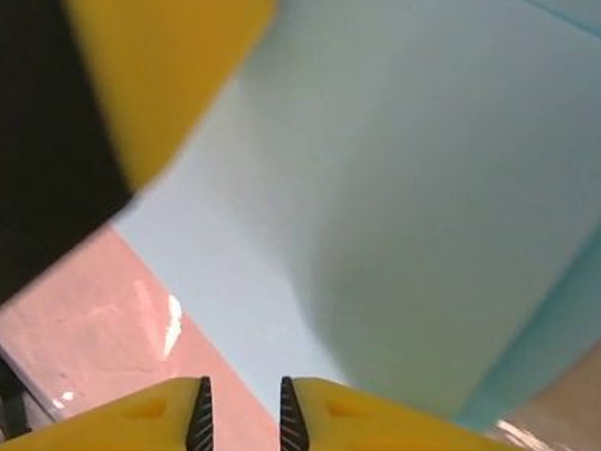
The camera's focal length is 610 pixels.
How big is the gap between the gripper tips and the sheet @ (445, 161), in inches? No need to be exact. 2
